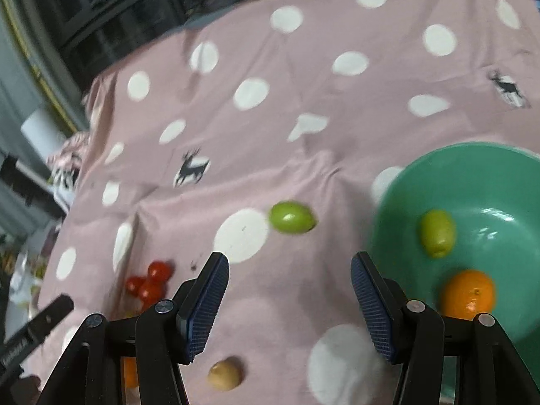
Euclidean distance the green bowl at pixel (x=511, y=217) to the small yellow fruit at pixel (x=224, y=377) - 294mm
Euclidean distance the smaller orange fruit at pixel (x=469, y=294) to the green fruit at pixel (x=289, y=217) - 173mm
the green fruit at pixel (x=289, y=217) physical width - 31mm
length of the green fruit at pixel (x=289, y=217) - 45mm
